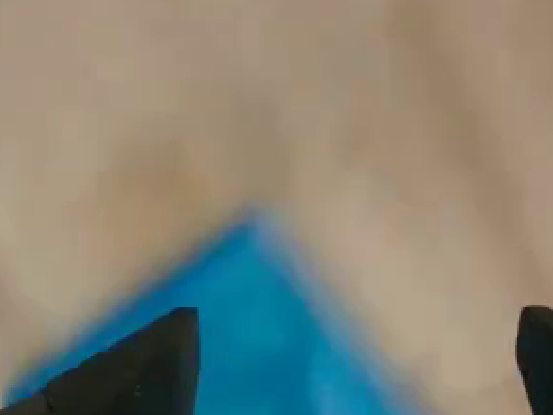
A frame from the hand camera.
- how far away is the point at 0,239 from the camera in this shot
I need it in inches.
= 9.9
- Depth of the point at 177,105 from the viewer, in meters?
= 0.234
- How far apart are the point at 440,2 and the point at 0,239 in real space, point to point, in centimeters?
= 19.1
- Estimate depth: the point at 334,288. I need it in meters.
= 0.251
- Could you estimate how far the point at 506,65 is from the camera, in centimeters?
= 22.5
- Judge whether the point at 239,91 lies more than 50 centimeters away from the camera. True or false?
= False
